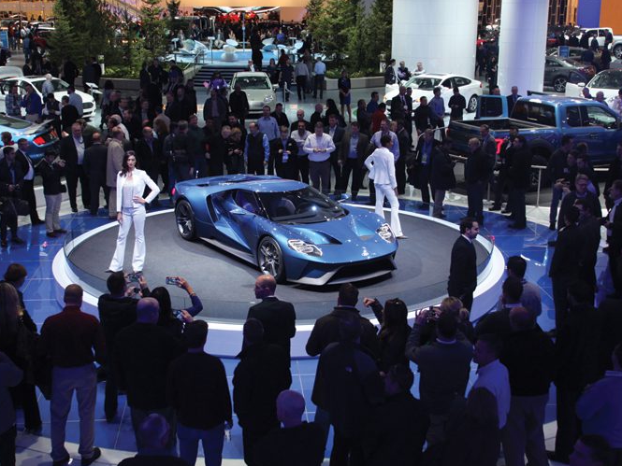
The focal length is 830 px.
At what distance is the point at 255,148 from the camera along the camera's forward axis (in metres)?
15.7

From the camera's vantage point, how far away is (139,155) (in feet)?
49.1

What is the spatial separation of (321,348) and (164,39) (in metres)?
29.2

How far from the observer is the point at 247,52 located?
3864 cm

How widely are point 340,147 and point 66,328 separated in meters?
9.76

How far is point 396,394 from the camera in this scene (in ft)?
17.5

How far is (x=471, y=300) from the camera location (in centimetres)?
955

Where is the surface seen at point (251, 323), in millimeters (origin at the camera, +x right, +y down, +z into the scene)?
(-438, 664, 6078)

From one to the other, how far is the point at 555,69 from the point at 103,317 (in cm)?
3076

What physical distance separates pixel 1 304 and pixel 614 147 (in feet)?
47.5

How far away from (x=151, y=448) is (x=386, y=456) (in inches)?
60.6

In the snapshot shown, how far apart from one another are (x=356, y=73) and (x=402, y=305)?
26.5 m

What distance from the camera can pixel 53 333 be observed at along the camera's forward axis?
21.8ft

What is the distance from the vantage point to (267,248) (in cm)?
1092

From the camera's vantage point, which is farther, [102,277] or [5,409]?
[102,277]

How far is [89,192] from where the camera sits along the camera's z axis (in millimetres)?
14702

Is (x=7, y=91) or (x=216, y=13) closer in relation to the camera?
(x=7, y=91)

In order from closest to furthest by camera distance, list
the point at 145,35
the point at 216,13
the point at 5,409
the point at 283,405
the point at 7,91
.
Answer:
the point at 283,405 → the point at 5,409 → the point at 7,91 → the point at 145,35 → the point at 216,13

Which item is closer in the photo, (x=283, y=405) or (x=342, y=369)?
(x=283, y=405)

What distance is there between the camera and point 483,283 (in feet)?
35.7

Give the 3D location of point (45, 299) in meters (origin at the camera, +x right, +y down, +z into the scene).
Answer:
(-3.52, 0.88, 10.99)

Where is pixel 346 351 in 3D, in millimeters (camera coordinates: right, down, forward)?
(258, 862, 6037)

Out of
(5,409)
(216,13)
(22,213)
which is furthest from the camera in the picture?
(216,13)
